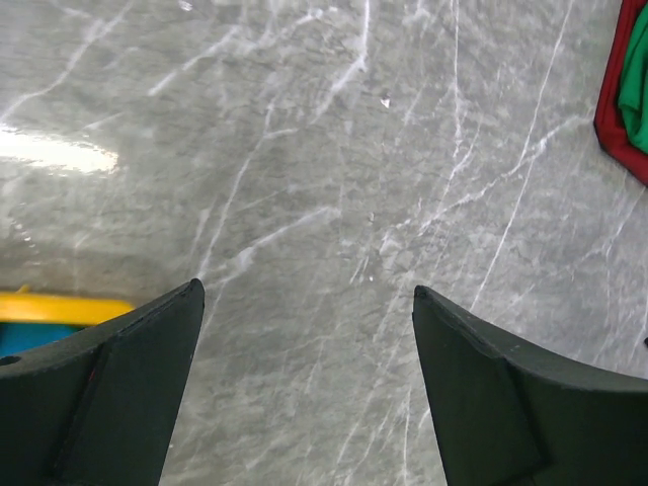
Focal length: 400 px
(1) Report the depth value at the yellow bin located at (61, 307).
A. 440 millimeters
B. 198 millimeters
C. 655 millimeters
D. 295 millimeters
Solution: B
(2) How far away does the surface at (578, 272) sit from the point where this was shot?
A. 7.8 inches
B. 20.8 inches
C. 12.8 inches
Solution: B
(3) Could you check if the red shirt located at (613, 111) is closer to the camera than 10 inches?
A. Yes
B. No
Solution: B
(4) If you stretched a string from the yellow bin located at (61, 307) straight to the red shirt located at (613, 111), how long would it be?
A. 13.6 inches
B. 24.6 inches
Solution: B
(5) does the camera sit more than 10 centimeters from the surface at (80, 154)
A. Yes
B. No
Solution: A
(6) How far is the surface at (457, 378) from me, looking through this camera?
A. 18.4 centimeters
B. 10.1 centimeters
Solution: B
